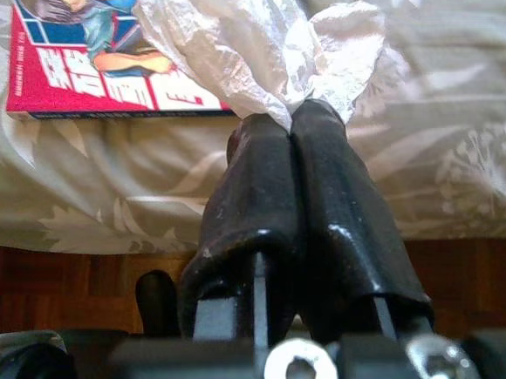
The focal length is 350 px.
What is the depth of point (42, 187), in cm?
25.5
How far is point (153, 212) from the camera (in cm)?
26.5
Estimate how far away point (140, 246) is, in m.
0.302
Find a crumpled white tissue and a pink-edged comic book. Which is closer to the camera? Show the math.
Crumpled white tissue: at (254, 39), depth ≈ 9.0 cm
Pink-edged comic book: at (78, 73), depth ≈ 23.4 cm
Depths: 9.0 < 23.4
Closer: crumpled white tissue
